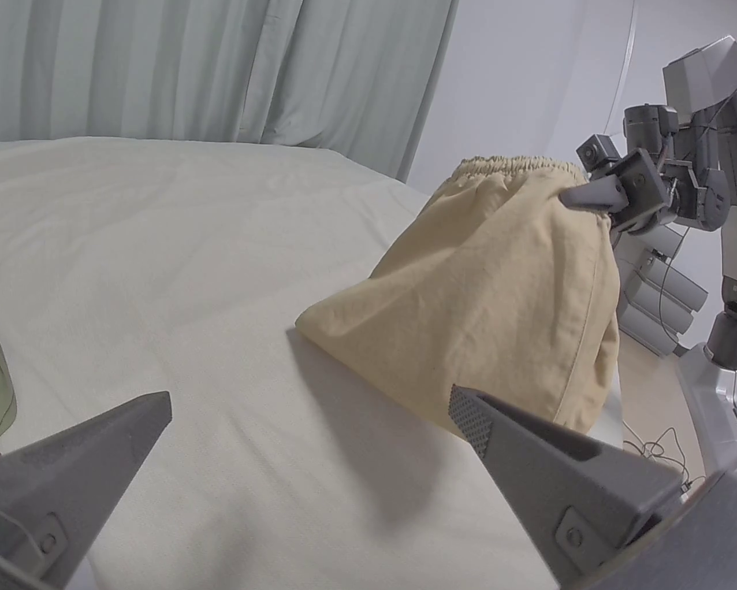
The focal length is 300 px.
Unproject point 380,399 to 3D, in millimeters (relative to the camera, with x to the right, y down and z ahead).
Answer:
(15, 105, 306)

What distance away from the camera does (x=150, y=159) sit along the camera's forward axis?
24.43 inches

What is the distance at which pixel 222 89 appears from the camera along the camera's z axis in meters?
0.939

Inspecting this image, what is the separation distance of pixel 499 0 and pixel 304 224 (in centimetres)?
229.3

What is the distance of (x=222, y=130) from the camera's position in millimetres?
1055

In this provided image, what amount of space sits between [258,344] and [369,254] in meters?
0.306

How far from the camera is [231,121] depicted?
104.7 centimetres

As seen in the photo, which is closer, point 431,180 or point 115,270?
point 115,270

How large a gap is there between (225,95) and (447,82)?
5.143ft

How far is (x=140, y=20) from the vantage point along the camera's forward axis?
0.523 m

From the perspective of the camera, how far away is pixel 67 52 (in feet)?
1.358

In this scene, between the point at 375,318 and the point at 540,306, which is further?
the point at 375,318

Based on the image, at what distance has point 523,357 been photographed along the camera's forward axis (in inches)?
7.47

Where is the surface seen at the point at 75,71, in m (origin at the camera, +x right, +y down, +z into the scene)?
(-0.884, -0.677, 0.475)

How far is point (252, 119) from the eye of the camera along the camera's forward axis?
3.586 ft

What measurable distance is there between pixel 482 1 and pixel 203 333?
2540mm

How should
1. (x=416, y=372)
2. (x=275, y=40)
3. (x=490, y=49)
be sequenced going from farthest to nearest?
(x=490, y=49) → (x=275, y=40) → (x=416, y=372)

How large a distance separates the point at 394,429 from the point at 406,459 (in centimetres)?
3.1

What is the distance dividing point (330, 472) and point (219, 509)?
88 millimetres

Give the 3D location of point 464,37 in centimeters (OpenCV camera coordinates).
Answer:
(76.0, -170.8, 160.6)

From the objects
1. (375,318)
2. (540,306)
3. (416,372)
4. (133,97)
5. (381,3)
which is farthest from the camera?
(381,3)

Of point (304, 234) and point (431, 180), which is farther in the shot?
point (431, 180)

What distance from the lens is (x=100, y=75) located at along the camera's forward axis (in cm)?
55.3
